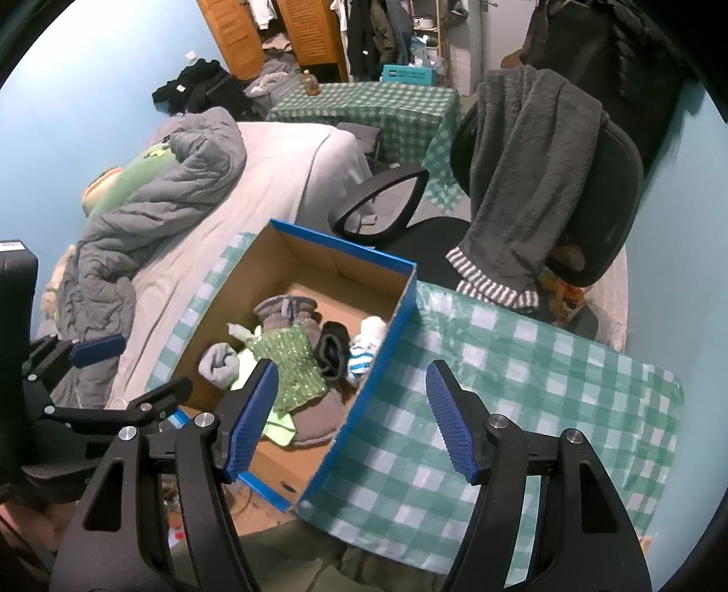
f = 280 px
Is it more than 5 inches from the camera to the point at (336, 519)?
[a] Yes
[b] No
[a]

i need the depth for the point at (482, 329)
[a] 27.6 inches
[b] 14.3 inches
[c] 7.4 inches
[b]

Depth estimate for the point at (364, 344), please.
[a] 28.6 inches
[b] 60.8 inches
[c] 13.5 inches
[c]

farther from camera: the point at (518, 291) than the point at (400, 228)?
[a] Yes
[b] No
[b]

